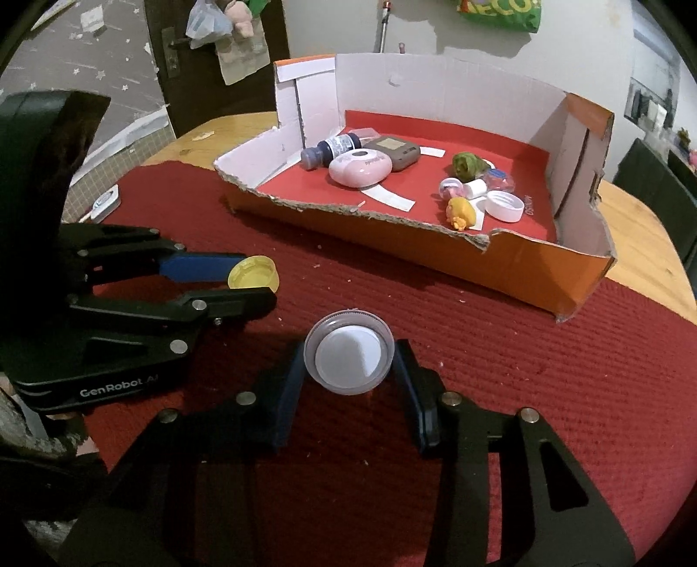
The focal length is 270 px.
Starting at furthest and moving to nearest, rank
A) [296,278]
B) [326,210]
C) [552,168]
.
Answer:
[552,168]
[296,278]
[326,210]

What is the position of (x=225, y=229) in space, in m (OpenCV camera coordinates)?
(-0.100, -0.040, 0.204)

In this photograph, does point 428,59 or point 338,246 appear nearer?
point 338,246

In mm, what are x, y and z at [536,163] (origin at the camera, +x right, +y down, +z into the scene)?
(211, -127, 224)

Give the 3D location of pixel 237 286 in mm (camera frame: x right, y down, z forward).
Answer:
(-66, 5, 154)

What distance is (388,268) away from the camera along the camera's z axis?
16.2cm

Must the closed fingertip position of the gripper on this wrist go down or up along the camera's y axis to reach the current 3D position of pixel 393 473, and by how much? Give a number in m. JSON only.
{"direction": "down", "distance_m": 0.045}

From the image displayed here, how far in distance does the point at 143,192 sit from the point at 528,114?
0.496m

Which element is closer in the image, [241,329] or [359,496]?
[359,496]

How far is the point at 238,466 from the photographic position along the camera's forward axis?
48 mm

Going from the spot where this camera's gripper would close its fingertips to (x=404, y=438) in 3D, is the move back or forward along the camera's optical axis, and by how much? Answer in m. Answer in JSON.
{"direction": "back", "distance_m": 0.030}

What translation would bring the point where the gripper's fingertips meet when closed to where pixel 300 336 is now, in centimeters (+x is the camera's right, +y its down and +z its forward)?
(-2.5, -0.6, 0.8)

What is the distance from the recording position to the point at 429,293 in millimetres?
148

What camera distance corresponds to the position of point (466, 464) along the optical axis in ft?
0.160

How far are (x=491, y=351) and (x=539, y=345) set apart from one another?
32 mm

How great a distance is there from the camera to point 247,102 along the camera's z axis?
111.3 cm

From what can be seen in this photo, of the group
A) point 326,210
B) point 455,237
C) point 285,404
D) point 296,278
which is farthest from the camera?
point 296,278

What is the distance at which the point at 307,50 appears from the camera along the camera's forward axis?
3.580 ft

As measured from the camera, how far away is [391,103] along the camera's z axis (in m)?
0.269

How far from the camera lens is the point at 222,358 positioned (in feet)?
0.429

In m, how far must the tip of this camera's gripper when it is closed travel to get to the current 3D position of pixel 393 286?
0.047

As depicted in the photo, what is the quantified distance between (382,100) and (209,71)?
3.727 ft

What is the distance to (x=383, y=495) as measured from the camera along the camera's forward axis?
3.29 inches

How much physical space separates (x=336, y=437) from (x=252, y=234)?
154 millimetres

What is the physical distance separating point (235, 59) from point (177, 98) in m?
0.354

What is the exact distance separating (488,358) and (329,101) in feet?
1.044

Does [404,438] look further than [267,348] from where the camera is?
No
